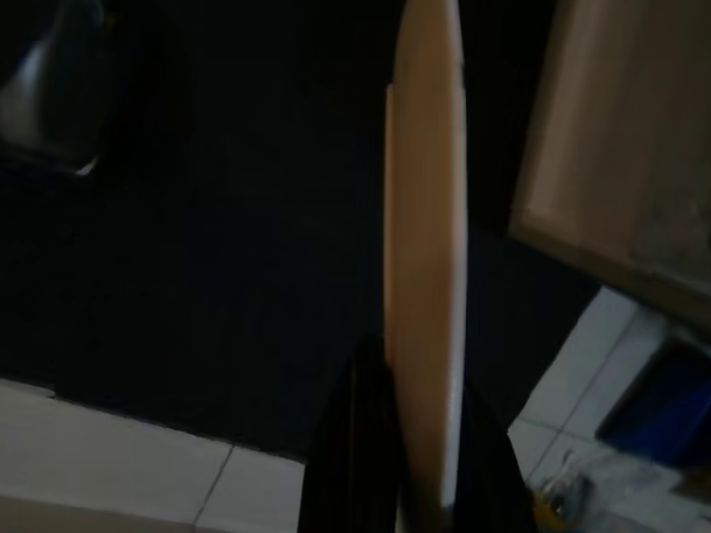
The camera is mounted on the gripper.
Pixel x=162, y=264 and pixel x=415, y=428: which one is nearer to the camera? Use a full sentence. Of pixel x=415, y=428 and pixel x=162, y=264, the one nearer the lens is pixel x=415, y=428.
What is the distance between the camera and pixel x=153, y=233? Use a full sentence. From the look of it, pixel x=153, y=233 is 16.4 inches from the camera.
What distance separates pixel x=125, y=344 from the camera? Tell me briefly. Pixel x=125, y=344 is at a depth of 17.5 inches.
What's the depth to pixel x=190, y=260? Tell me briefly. The range from the camera to pixel x=190, y=260 is 17.0 inches.
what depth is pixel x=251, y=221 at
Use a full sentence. From the look of it, pixel x=251, y=221 is 17.1 inches from the camera.
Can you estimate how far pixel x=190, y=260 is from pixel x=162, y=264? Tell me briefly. The straight-line distance between pixel x=162, y=264 and pixel x=190, y=260 is 1.0 inches.
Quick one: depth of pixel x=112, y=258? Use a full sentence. Relative to the camera, pixel x=112, y=258 sits at a depth of 16.3 inches.
